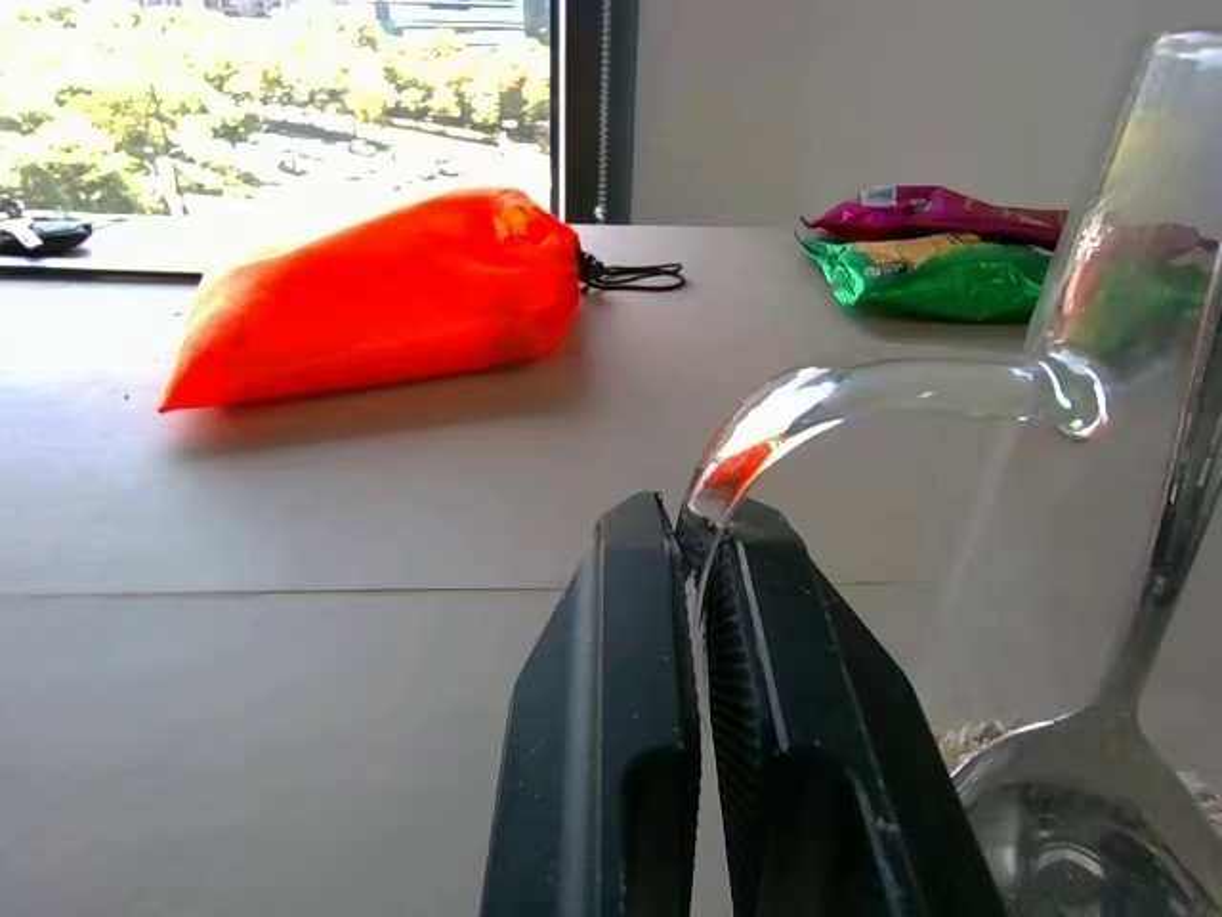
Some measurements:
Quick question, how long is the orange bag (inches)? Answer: around 6.2 in
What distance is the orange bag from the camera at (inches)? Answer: About 11.8 in.
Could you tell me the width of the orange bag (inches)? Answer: I'd estimate 2.6 in.
